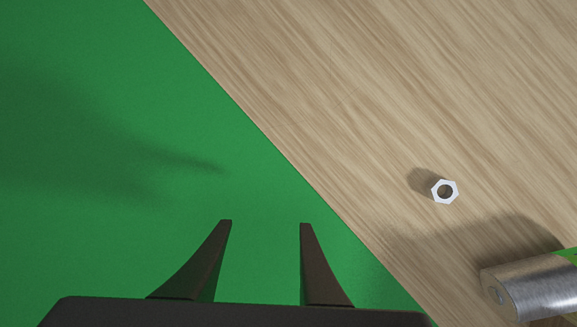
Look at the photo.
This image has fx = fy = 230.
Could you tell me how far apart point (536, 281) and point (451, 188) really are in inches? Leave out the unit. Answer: 2
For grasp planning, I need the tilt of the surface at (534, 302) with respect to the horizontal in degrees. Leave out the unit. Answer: 13
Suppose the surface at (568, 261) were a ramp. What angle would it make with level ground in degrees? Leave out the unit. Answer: 72
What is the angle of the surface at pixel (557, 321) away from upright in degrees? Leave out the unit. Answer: 0
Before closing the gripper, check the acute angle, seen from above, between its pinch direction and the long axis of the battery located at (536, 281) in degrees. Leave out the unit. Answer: 21
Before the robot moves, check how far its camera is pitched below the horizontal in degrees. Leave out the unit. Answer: 82
